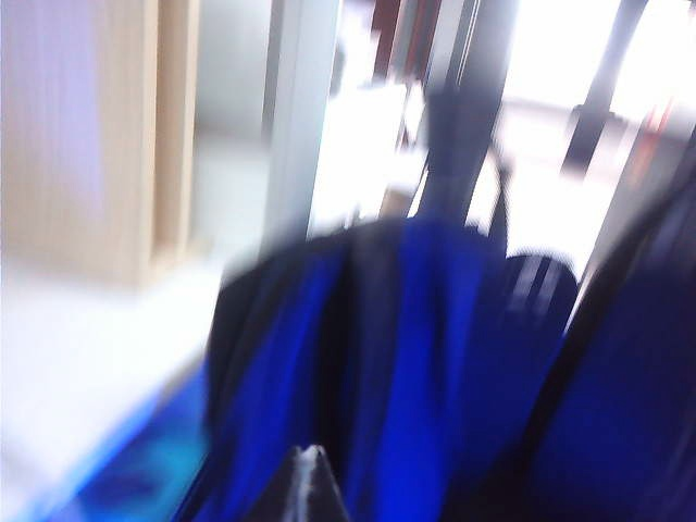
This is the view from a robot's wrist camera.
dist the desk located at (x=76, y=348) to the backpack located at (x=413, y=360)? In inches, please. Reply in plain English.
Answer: It comes to 11.3 in.
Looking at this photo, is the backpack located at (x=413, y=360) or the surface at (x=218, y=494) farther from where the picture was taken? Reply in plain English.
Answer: That would be the backpack located at (x=413, y=360).
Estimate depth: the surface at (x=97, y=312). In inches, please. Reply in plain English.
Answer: The depth is 18.5 in.
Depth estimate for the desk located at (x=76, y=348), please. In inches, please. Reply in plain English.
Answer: 16.4 in or so.
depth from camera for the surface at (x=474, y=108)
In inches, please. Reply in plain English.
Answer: 29.6 in.
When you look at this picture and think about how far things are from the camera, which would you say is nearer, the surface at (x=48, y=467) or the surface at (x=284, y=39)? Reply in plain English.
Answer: The surface at (x=48, y=467) is the nearer one.
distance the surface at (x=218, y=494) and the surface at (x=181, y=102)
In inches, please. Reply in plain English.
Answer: Close to 14.1 in.
